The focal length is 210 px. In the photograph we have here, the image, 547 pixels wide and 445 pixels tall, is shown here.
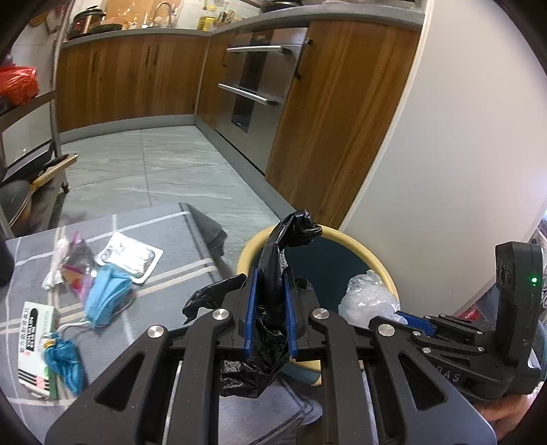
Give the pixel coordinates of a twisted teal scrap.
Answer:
(65, 359)

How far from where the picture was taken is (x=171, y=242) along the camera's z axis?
304 mm

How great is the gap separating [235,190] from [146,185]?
39.6 cm

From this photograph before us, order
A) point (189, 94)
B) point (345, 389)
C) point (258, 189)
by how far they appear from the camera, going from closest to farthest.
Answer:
1. point (345, 389)
2. point (258, 189)
3. point (189, 94)

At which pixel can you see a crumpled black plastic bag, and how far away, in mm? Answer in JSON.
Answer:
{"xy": [274, 274], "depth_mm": 105}

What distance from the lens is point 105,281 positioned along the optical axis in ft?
0.644

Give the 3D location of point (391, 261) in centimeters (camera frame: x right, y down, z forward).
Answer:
(22.6, 6.9, 34.2)

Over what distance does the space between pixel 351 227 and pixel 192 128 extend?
58.18 inches

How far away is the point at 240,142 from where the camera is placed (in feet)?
3.054

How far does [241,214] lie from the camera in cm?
77.5

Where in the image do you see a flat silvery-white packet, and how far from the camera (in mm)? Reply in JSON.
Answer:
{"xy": [132, 253], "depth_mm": 257}

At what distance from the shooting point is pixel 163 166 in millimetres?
917

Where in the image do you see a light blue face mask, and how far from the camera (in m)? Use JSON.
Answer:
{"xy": [106, 298], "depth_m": 0.183}

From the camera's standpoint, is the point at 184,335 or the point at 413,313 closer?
the point at 184,335

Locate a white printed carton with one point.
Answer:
[34, 329]

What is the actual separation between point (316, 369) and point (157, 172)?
976 millimetres

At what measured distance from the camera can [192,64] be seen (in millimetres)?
1129

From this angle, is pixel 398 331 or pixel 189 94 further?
pixel 189 94

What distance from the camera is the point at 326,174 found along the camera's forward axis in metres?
0.568

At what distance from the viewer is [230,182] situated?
938 mm

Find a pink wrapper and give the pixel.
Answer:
[79, 270]

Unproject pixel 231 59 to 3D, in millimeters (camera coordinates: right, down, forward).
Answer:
(-206, -878, 850)

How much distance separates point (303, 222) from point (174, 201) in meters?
0.715
